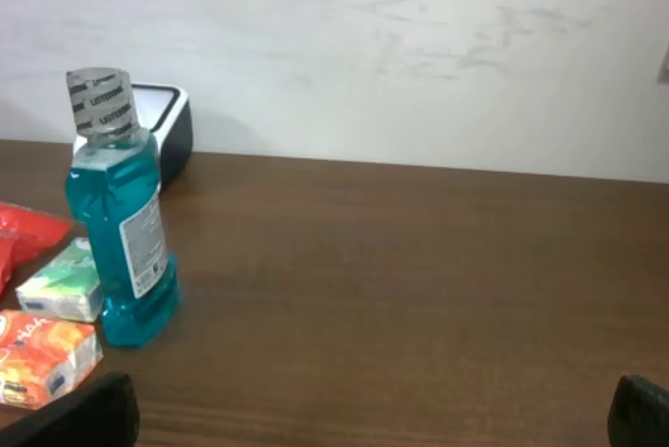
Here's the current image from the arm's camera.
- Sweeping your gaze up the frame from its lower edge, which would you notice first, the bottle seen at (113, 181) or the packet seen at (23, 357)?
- the packet
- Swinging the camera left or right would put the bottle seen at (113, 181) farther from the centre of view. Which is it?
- right
